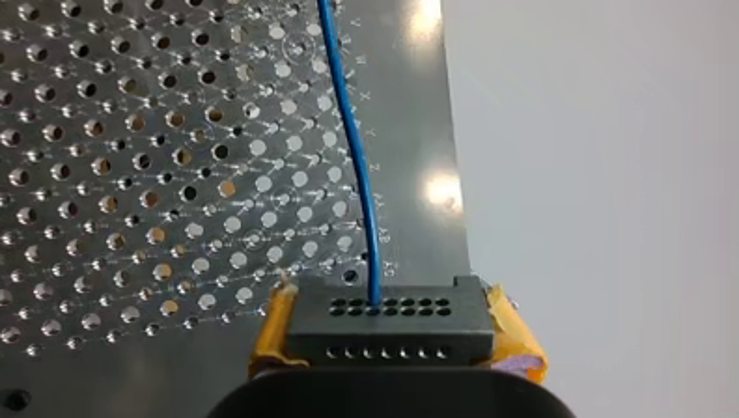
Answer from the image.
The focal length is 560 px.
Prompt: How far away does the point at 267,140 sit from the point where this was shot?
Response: 31.0 cm

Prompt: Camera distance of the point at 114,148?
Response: 29.9 cm

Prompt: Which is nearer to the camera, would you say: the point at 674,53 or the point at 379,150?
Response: The point at 379,150

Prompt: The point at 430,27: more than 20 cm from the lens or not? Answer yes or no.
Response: Yes

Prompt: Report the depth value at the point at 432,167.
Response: 32.5 cm

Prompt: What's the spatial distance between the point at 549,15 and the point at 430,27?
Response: 8.6 cm

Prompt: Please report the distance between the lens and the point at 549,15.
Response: 35.3 cm

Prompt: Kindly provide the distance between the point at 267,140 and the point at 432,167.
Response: 9.4 cm

